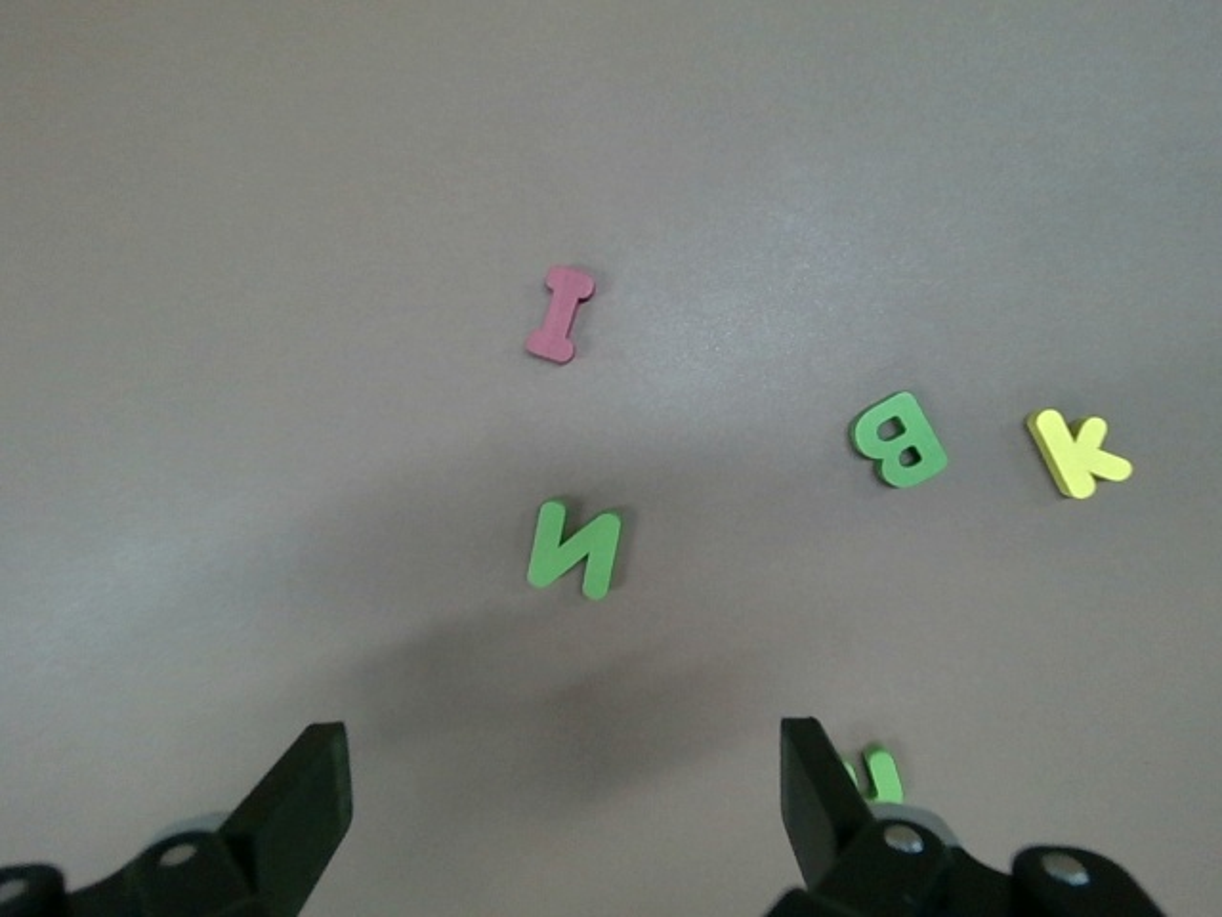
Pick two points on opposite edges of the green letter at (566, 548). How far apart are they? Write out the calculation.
Physical span ≈ 2.8 cm
Opposite edges: (535, 542), (613, 558)
Apparent span = sqrt((613 - 535)^2 + (558 - 542)^2) = 80 px
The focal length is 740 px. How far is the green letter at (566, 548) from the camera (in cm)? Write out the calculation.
Depth = focal length * physical span / apparent span = 740 * 2.8 / 80 = 25.9 cm
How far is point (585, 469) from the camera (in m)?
0.268
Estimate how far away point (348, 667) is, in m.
0.277
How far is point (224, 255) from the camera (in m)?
0.270
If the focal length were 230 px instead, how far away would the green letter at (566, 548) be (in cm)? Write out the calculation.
Depth = focal length * physical span / apparent span = 230 * 2.8 / 80 = 8.1 cm
